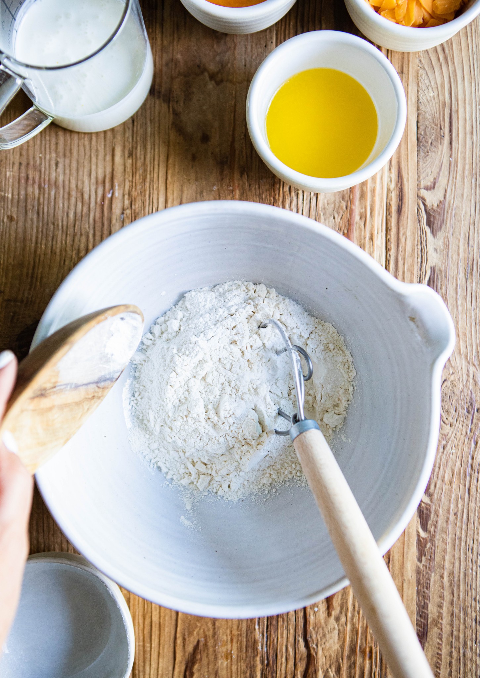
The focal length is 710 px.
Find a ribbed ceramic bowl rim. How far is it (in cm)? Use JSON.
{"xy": [306, 227], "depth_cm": 44.6}
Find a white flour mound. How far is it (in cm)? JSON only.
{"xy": [232, 389], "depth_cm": 48.8}
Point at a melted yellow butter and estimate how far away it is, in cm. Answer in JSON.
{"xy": [322, 122], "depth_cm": 50.3}
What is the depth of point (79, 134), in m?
0.508
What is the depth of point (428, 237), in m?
0.524
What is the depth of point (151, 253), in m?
0.469
